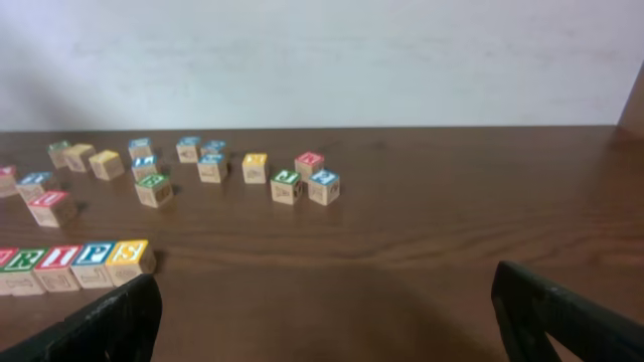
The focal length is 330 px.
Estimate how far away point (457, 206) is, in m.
0.40
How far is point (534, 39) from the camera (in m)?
0.54
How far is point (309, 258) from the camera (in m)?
0.33
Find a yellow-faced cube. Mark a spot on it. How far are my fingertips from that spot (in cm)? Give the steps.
Where the fingertips would meet: at (317, 299), depth: about 9.5 cm
Yellow-faced cube: at (256, 160), depth: about 44.9 cm
Ahead = object depth - fingertip depth = 44.9 - 9.5 = 35.4 cm
Right of the fingertips: about -8.6 cm
Down from the fingertips: about -6.1 cm
Straight-line distance = sqrt(ahead^2 + right^2 + down^2) = sqrt(35.4^2 + (-8.6)^2 + (-6.1)^2) = 36.9 cm
